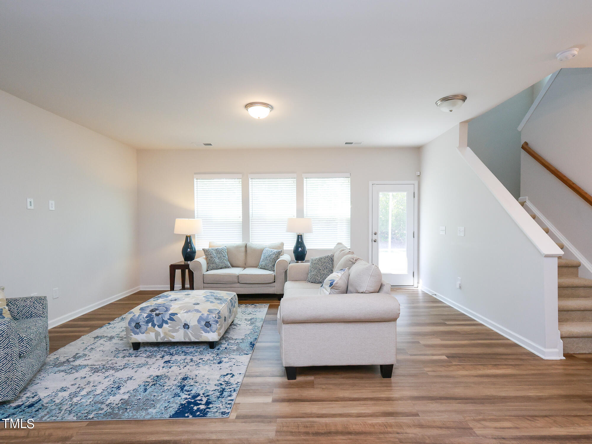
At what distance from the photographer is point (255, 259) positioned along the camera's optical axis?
5660 mm

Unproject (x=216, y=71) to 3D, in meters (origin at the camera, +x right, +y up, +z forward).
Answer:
(-0.72, 1.37, 2.82)

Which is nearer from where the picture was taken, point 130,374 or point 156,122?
point 130,374

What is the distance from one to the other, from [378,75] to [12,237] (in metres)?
4.18

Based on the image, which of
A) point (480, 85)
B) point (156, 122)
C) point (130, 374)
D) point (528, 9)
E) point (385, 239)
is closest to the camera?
point (528, 9)

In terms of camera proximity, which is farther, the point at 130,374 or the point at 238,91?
the point at 238,91

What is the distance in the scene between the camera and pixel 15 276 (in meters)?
3.39

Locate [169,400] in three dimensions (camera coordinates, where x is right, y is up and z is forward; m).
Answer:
(-0.91, -1.27, 2.22)

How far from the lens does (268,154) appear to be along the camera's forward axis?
235 inches

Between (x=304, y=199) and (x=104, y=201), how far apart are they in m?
3.37

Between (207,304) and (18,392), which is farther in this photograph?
(207,304)

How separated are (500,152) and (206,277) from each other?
5410 mm

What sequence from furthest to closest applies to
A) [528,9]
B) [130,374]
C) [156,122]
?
[156,122] → [130,374] → [528,9]

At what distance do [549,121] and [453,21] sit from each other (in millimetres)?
3132

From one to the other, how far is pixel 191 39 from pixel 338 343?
260 cm

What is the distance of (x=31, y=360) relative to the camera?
2.42 meters

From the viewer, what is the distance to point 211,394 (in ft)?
7.46

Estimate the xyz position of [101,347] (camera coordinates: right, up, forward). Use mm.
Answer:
(-1985, -1274, 3154)

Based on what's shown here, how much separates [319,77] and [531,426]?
10.1 feet

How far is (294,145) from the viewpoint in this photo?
5719 mm

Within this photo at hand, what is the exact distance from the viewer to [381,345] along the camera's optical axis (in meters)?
2.48

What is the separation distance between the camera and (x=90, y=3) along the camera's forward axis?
75.0 inches

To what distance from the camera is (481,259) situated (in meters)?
3.90
